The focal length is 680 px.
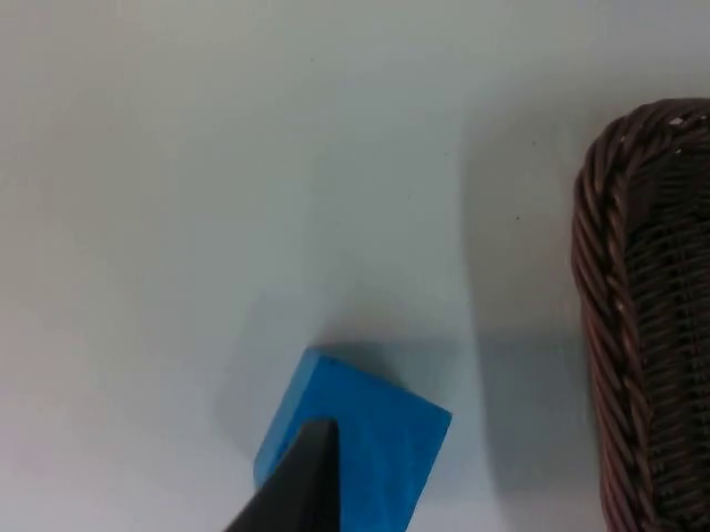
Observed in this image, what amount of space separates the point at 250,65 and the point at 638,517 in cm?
21.2

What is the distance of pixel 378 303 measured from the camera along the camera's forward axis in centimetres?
27.0

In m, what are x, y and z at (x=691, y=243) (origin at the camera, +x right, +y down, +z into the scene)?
(0.136, -0.014, 0.281)

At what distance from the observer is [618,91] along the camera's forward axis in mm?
293

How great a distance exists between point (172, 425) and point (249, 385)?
0.102ft

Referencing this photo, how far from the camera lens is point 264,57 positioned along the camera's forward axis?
0.881ft

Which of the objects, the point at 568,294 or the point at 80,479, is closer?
the point at 80,479

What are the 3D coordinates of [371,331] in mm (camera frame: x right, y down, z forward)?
(5, 21, 269)

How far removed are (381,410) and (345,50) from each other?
0.478 feet

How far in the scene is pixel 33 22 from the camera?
25.5cm

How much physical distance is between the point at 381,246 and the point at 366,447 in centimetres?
8.6

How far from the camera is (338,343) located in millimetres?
267

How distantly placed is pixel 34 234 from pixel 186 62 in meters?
0.086

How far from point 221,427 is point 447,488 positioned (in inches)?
3.62

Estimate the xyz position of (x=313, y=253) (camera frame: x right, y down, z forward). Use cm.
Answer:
(-1.8, -1.0, 26.7)

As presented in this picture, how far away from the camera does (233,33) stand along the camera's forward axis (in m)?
0.267

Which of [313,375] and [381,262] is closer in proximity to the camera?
[313,375]

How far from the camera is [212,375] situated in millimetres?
258

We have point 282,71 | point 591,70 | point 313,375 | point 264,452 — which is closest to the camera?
point 313,375

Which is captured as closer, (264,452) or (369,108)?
(264,452)

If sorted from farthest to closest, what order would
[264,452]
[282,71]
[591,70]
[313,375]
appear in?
[591,70] → [282,71] → [264,452] → [313,375]

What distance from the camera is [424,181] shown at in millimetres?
277

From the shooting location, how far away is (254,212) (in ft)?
0.867
